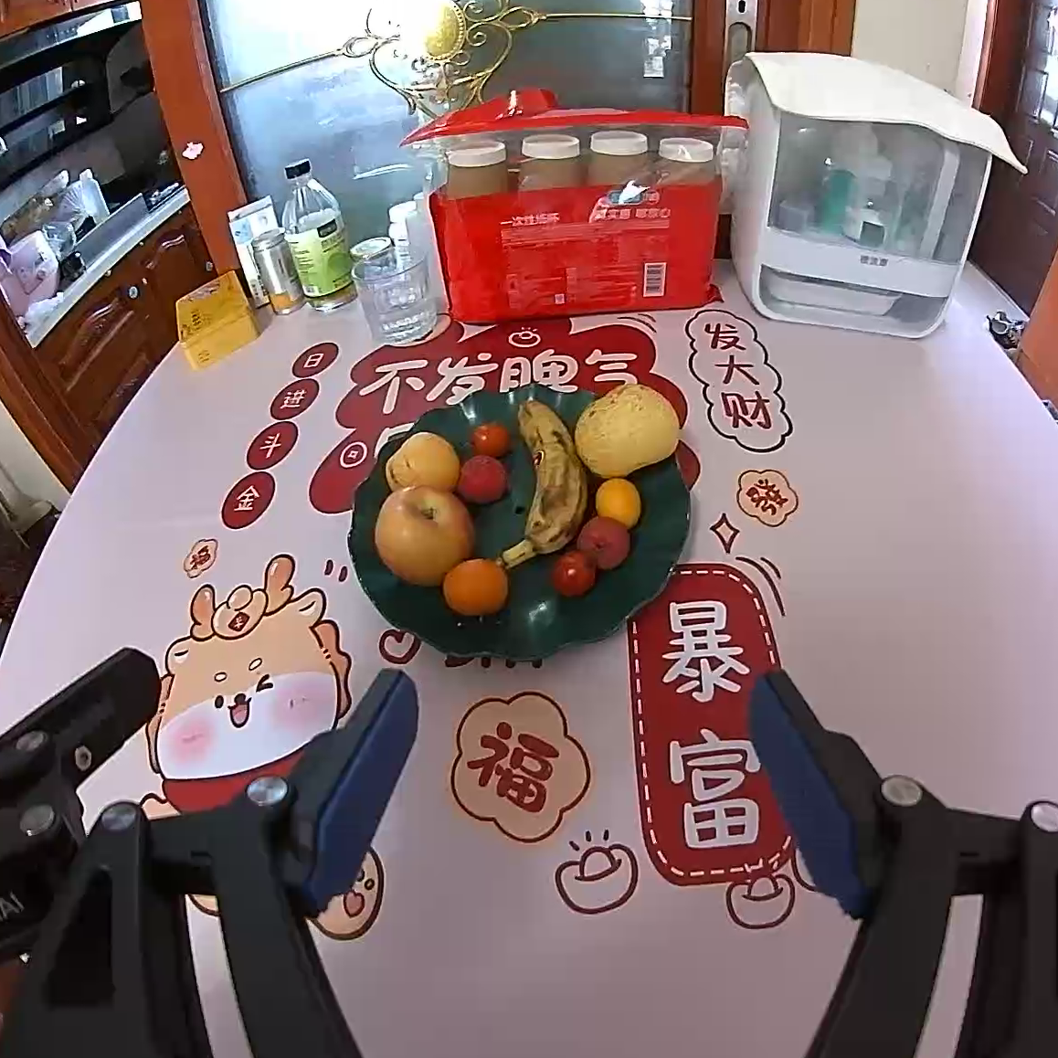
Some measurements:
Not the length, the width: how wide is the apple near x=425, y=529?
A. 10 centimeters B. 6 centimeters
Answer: B
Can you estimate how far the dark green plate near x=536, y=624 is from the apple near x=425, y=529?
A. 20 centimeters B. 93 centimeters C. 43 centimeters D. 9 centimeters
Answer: D
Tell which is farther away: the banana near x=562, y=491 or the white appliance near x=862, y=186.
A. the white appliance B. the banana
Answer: A
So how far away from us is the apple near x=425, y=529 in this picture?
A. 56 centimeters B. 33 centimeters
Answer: B
